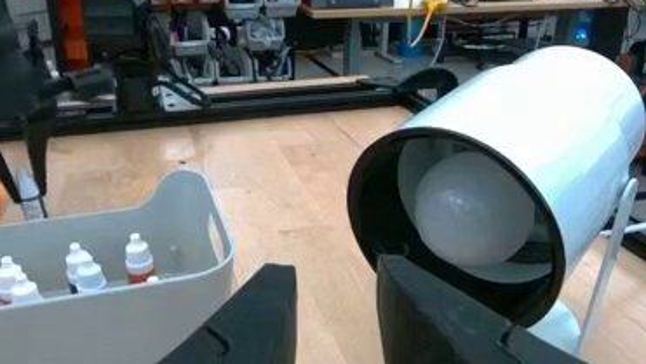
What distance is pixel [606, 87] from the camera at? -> approximately 30.0 centimetres
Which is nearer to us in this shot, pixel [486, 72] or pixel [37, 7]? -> pixel [486, 72]
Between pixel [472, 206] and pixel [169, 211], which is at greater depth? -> pixel [169, 211]
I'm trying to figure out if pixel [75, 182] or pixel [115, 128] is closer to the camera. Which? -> pixel [75, 182]
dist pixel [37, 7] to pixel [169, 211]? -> approximately 216.6 centimetres
